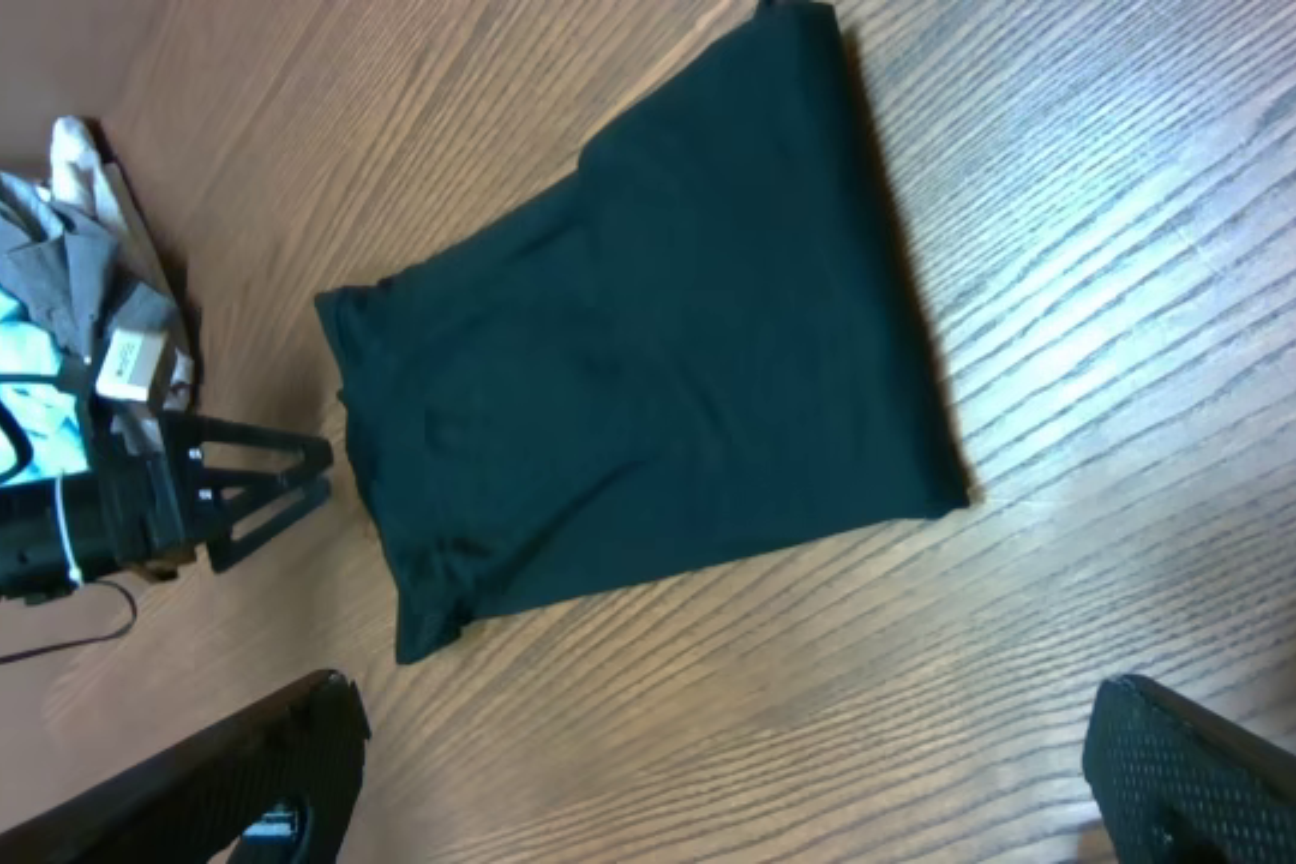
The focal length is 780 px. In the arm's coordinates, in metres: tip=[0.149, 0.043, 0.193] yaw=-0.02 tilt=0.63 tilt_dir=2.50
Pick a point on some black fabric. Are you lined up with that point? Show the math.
Black fabric: at (644, 397)
Going straight down, the gripper lands at: (1032, 490)
Gap right in the picture ≈ -0.161 m
Gap up in the picture ≈ 0.029 m
Picture right, in the arm's axes = (cos(yaw), sin(yaw)) = (cos(-0.02), sin(-0.02)) = (1.000, -0.020)
Picture up, in the arm's axes = (-sin(yaw), cos(yaw)) = (0.020, 1.000)
Move = gap right × picture right + gap up × picture up = -0.161 × (1.000, -0.020) + 0.029 × (0.020, 1.000) = (-0.160, 0.032) m
Goal = tip + move = (0.149, 0.043) + (-0.160, 0.032) = (-0.011, 0.075) m
Length of the move = √((-0.160)² + 0.032²) = 0.163 m
Lined up (within 0.02 m)? 0.163 ≥ 0.02, so no
